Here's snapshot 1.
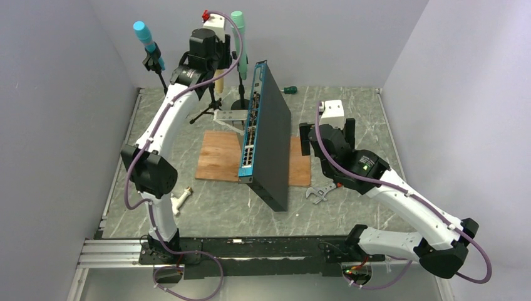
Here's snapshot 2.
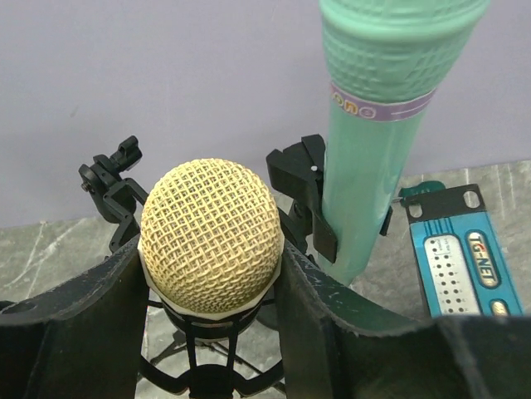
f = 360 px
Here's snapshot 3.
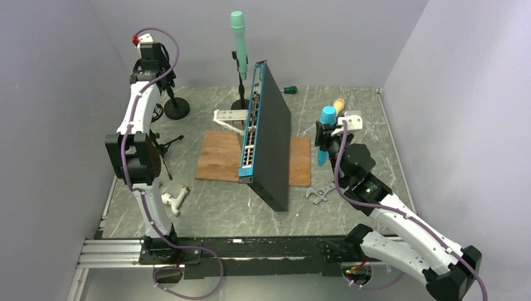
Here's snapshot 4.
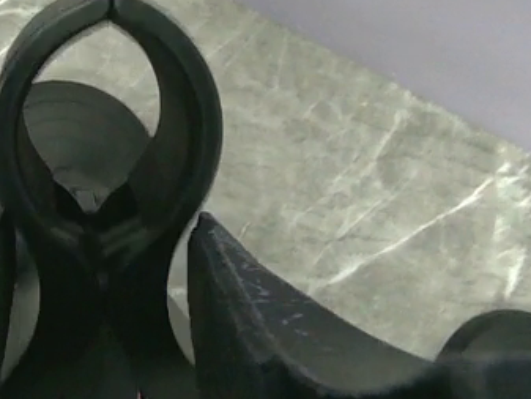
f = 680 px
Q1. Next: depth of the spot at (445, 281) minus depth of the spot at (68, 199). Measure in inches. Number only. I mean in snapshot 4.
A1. 11.6

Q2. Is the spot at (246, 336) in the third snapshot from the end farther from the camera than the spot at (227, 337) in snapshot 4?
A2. yes

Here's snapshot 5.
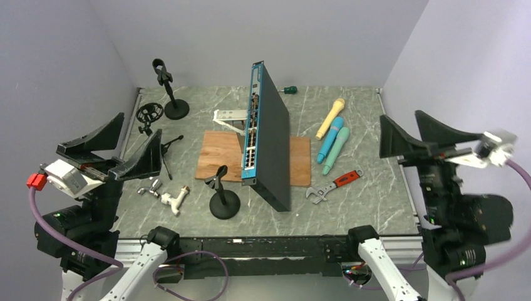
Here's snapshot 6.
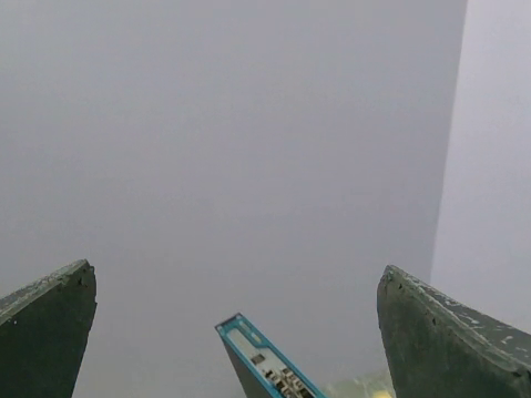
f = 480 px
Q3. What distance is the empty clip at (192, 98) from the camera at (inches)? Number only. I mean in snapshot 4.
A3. 4.9

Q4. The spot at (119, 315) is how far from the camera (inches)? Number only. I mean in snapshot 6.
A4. 31.0

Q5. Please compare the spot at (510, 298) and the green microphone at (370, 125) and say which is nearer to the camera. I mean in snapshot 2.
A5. green microphone at (370, 125)

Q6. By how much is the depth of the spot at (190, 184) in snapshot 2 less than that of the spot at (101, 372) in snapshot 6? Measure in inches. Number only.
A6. 26.3

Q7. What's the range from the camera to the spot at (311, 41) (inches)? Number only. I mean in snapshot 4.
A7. 16.4

